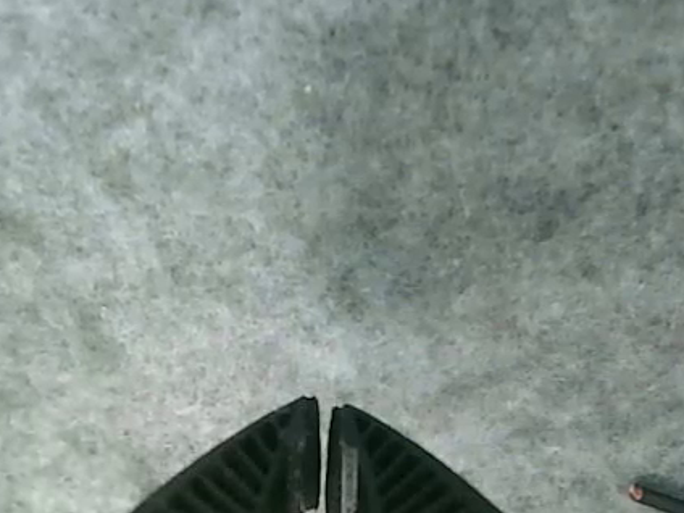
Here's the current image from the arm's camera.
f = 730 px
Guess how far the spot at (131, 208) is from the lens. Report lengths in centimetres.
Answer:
~14cm
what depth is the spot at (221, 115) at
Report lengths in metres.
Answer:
~0.13m
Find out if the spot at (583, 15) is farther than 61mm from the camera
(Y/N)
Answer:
Y
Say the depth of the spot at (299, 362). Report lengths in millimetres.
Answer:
~142mm
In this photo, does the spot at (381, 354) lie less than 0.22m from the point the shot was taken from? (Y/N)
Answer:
Y
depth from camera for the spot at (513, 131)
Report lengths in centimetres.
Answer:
~12cm
